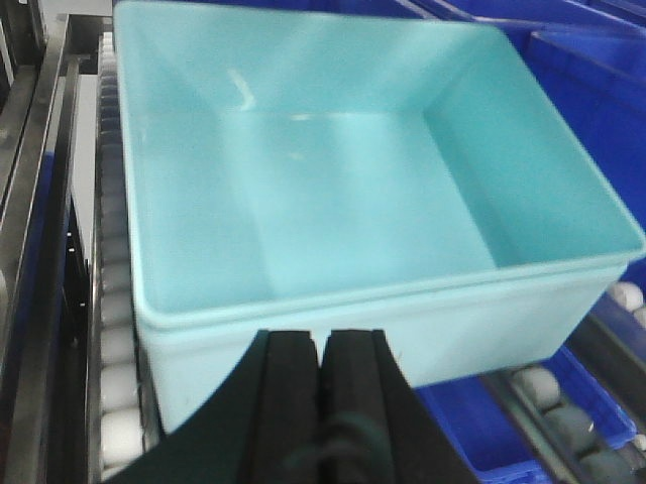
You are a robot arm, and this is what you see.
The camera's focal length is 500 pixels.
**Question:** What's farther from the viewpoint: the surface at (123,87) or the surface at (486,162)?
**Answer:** surface at (486,162)

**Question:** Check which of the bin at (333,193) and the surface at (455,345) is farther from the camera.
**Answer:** bin at (333,193)

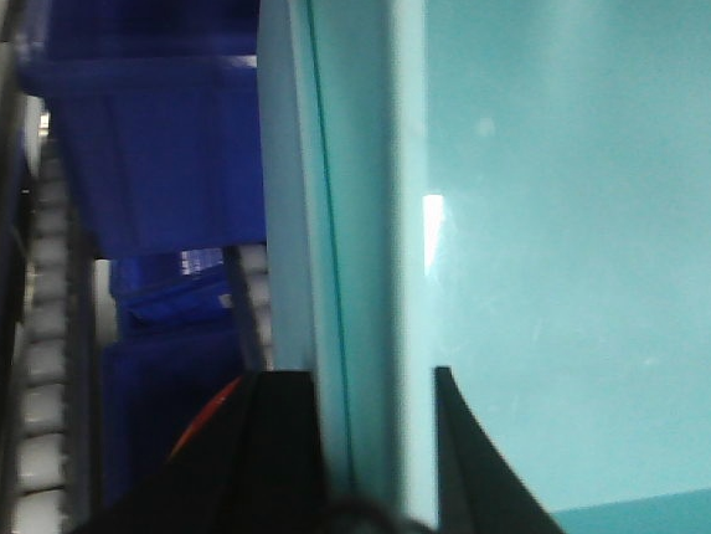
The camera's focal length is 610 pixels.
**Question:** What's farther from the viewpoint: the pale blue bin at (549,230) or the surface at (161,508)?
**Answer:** pale blue bin at (549,230)

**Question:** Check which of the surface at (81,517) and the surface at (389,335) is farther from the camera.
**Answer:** surface at (81,517)

